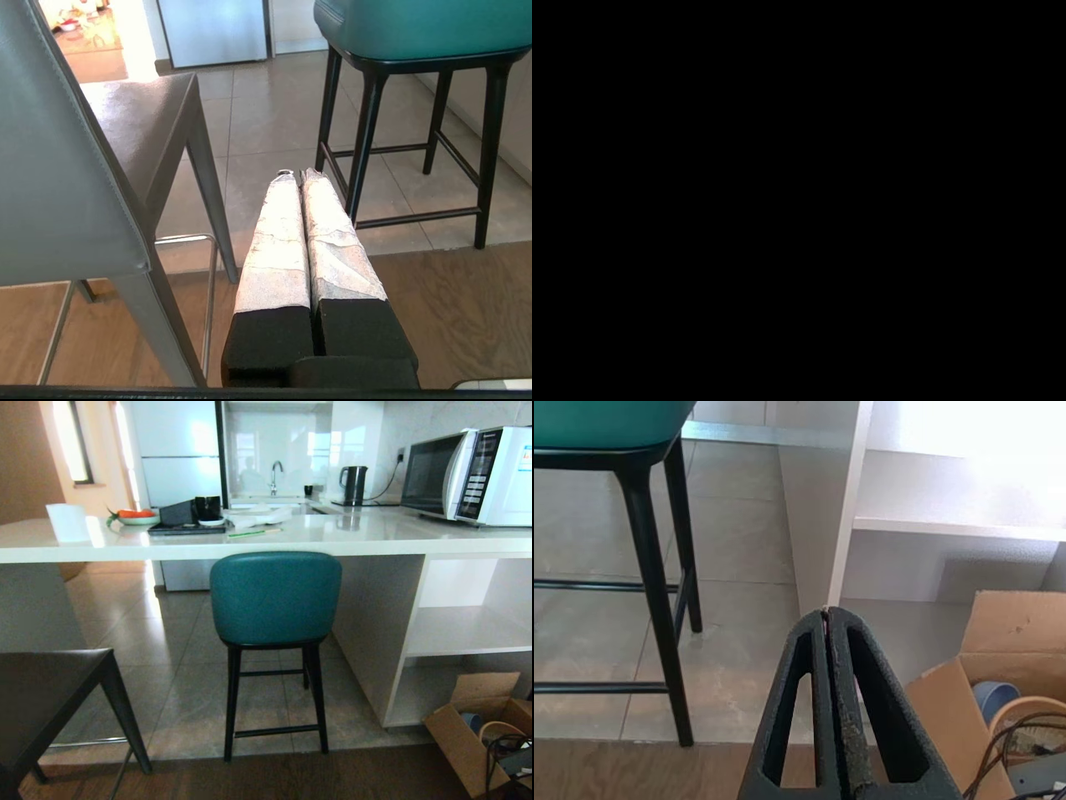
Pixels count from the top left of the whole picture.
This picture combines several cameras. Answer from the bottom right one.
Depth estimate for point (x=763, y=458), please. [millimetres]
2460 mm

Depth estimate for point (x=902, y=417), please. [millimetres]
1085 mm

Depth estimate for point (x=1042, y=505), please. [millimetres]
919 mm

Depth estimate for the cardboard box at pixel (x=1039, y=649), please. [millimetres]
963 mm

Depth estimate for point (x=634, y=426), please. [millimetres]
706 mm

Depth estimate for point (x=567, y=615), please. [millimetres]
1338 mm

